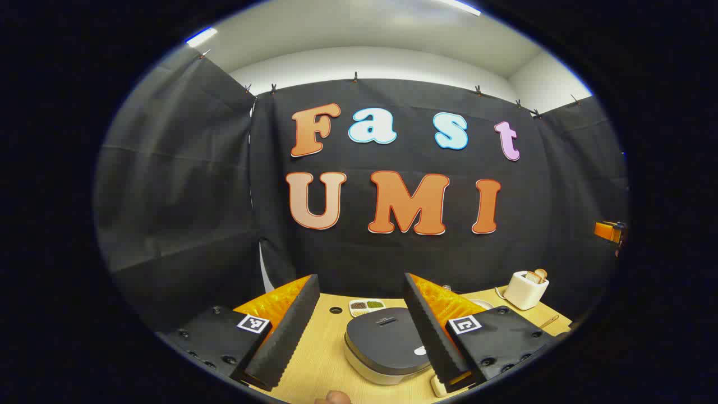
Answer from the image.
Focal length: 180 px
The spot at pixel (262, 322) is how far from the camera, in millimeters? Approx. 65 mm
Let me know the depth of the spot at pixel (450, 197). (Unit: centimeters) Approx. 72.8 cm
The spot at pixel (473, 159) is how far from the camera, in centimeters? Approx. 70.6 cm
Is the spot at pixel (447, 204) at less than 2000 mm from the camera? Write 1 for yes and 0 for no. 1
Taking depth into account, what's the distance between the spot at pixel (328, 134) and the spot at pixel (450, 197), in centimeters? Approx. 65.6 cm
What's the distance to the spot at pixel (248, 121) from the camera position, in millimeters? Approx. 794 mm
